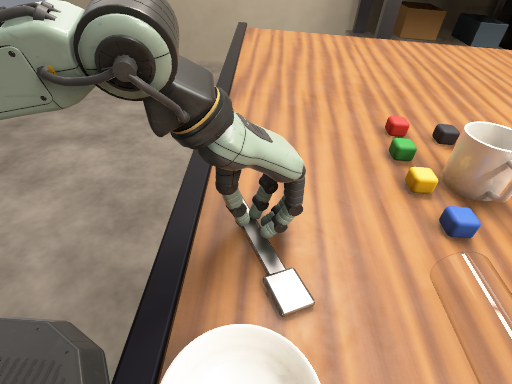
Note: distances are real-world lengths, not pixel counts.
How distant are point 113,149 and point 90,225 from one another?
0.673 m

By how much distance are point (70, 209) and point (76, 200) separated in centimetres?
6.8

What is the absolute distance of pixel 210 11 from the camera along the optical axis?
305.3cm

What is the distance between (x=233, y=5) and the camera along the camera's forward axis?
301.5 cm

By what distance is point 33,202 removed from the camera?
160.8cm

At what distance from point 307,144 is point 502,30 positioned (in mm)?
2801

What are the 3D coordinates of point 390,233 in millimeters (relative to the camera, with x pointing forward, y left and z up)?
(470, -196, -60)

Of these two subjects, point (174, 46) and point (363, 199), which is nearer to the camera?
point (174, 46)

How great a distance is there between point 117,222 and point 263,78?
1.033m

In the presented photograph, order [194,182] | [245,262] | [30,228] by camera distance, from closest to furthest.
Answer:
[245,262]
[194,182]
[30,228]

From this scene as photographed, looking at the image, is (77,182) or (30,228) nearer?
(30,228)

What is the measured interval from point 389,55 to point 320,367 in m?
1.207

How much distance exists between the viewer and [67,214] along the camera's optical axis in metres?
1.560

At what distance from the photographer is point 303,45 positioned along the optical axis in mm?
1234

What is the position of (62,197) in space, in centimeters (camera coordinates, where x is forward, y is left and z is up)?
(165.1, 99.0, -2.8)

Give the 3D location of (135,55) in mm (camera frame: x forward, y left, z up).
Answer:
(223, 83, 94)

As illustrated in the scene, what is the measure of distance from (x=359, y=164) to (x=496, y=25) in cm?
275.4

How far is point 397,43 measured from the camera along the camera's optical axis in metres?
1.364

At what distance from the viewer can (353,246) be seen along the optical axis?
0.445 metres

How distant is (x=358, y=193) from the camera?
53.9 cm

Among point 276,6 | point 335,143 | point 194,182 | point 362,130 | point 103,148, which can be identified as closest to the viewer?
point 194,182

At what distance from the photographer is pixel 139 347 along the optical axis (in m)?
0.308

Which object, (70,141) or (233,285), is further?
(70,141)
